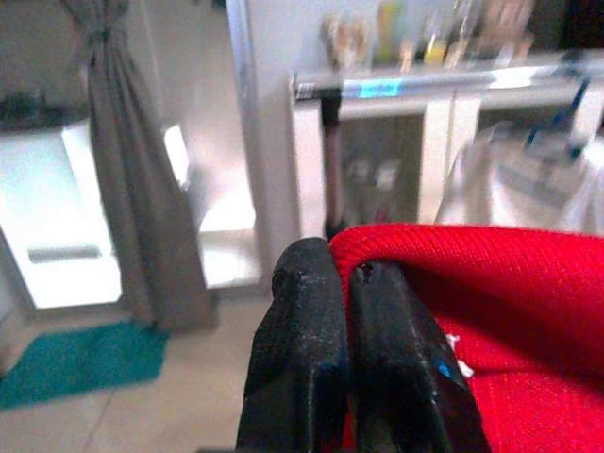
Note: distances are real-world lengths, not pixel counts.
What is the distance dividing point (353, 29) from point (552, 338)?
1138mm

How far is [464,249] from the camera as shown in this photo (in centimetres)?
7.6

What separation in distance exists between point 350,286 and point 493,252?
1.16 inches

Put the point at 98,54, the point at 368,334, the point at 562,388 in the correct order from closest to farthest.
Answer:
the point at 368,334 < the point at 562,388 < the point at 98,54

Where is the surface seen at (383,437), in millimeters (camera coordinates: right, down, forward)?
(12, 32, 58)

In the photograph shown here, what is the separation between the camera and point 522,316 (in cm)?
8.5

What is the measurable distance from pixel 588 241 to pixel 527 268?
0.01 metres

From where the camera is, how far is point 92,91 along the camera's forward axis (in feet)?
3.44

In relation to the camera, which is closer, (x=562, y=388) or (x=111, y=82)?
(x=562, y=388)

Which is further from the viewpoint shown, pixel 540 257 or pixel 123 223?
pixel 123 223

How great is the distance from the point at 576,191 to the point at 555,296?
0.49m

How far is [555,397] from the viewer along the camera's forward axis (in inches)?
3.59

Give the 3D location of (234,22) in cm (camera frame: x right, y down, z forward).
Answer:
(-20.4, -58.4, 108.6)

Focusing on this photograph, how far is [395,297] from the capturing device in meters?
0.07

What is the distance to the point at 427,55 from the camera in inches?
39.40

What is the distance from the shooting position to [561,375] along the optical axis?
3.62 inches

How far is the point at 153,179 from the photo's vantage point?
45.02 inches

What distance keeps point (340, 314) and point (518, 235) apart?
0.04 metres

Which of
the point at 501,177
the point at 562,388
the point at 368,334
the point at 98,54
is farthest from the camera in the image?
the point at 98,54

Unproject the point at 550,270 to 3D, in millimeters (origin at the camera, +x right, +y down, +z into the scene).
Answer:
(48, 9, 76)

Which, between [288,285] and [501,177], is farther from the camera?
[501,177]

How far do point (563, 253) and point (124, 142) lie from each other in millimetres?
1205

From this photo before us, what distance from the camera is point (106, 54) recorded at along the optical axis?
1.05 metres
